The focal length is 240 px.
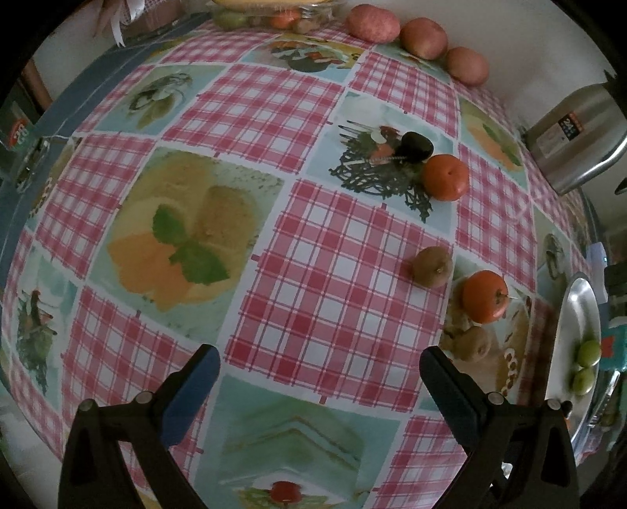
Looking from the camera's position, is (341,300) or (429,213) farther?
(429,213)

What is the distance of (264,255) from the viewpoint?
0.14 metres

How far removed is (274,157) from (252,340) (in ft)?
0.39

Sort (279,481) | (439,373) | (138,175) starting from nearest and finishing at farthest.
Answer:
(439,373), (279,481), (138,175)

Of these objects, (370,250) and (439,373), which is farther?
(370,250)

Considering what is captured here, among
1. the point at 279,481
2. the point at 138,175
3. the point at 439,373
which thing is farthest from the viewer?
the point at 138,175

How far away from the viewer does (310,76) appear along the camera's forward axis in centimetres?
17.5

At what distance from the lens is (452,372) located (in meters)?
0.08

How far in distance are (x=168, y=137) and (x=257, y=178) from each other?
94mm

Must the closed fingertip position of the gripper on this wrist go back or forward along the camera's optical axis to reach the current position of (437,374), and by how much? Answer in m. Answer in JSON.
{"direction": "back", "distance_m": 0.046}

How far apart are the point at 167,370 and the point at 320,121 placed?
20.6 cm

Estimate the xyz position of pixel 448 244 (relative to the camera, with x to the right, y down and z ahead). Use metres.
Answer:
(0.096, -0.023, 0.158)

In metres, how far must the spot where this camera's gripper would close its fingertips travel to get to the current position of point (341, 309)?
0.02

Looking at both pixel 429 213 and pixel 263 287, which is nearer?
pixel 263 287

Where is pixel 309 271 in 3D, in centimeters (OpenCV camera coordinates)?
(-0.5, -0.2, 13.9)

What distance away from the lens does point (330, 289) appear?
0.14 metres

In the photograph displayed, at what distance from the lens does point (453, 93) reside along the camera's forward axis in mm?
210

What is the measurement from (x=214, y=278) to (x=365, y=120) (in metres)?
0.17

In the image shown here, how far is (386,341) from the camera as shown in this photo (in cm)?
13.8

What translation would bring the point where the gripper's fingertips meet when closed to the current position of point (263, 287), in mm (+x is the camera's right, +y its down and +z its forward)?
(-30, -28, 3)

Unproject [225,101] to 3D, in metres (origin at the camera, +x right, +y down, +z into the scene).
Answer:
(-0.079, -0.150, 0.157)

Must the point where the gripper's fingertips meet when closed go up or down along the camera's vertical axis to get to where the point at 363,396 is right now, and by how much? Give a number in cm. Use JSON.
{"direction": "down", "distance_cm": 3.7}

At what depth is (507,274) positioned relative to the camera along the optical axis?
0.538 ft

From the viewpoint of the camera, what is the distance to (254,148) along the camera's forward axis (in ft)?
0.49

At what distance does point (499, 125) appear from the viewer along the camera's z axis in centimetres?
21.7

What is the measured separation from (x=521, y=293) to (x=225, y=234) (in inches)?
9.82

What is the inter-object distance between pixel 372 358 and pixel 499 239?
0.521 ft
